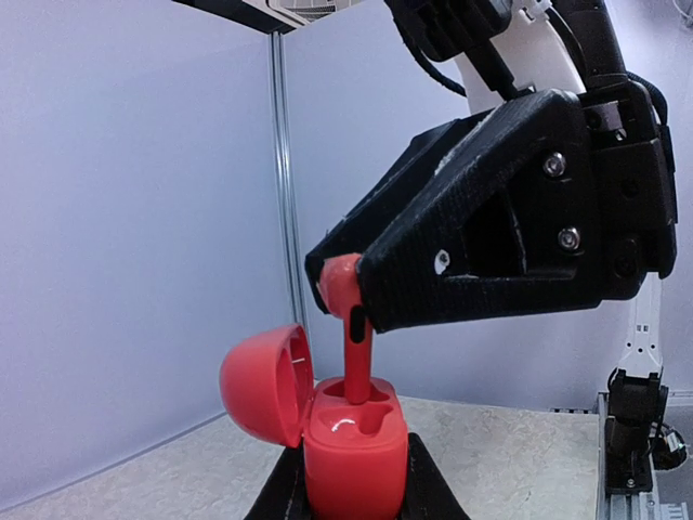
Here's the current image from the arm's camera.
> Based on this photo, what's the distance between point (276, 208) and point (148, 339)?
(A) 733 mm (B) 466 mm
(B)
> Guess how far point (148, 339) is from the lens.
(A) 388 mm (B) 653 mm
(B)
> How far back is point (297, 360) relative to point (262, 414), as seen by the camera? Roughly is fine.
21 mm
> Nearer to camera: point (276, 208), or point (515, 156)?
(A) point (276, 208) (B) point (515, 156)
(B)
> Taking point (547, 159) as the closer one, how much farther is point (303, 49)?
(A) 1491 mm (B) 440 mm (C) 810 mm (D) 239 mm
(C)
